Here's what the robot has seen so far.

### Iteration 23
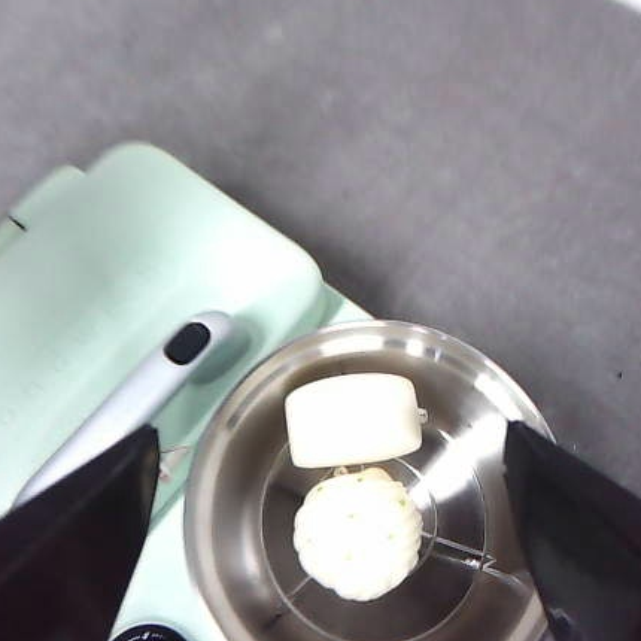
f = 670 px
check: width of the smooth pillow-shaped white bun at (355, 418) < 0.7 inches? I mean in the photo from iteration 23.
no

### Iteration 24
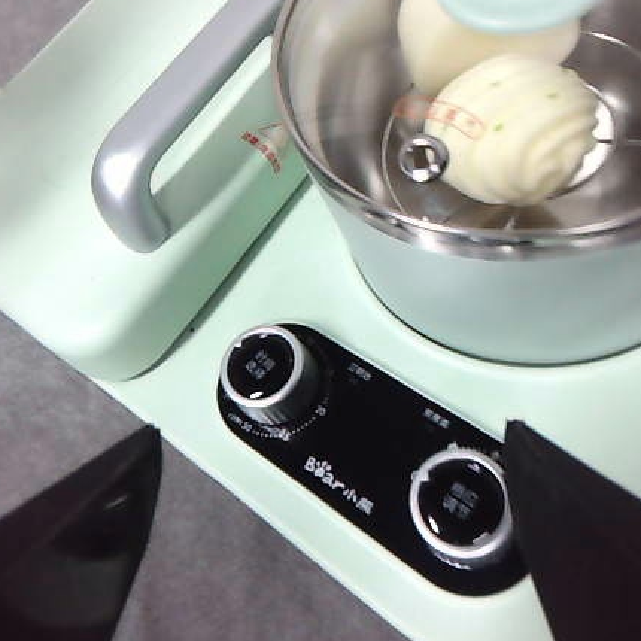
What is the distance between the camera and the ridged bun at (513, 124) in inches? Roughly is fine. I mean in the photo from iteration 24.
8 inches
